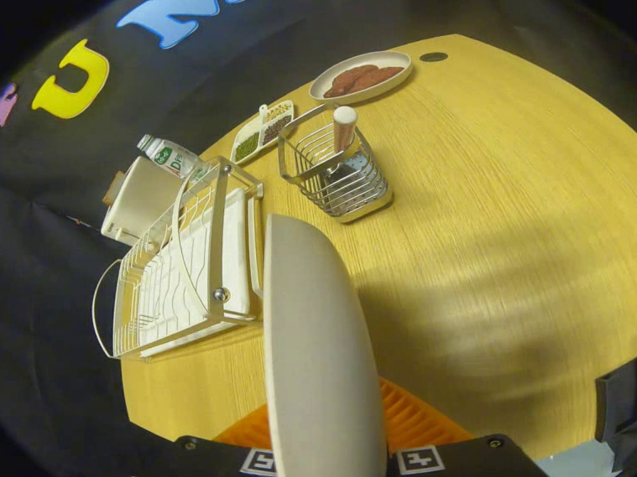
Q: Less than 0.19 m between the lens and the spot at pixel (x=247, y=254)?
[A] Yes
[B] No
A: B
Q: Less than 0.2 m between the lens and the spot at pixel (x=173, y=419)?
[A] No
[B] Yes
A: A
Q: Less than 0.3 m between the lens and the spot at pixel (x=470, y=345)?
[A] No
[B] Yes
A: B
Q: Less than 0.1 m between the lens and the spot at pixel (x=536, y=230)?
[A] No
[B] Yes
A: A
